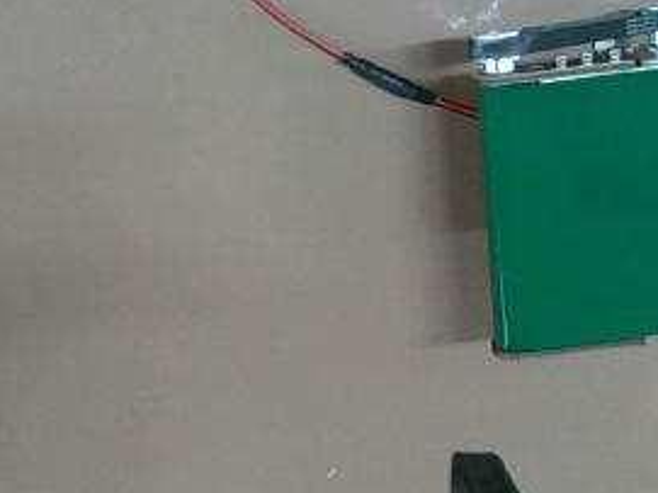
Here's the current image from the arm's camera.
Estimate depth: the surface at (615,479). Use centimetres. Roughly is fine.
=> about 65 centimeters
what depth is the surface at (59,299) at
Use centimetres. Roughly is fine.
=> about 57 centimeters
How far is the surface at (120,292) from where the picture was taken in centimetres? Roughly is fine.
=> about 58 centimeters
Need depth of the surface at (542,307) from the camera. Use centimetres. Roughly is fine.
=> about 53 centimeters
Range to the surface at (554,336) in centimetres? Roughly is fine.
=> about 54 centimeters
What's the spatial distance between the surface at (120,292) and the surface at (554,336) in centimetres? Roughly is fine.
=> about 25 centimeters
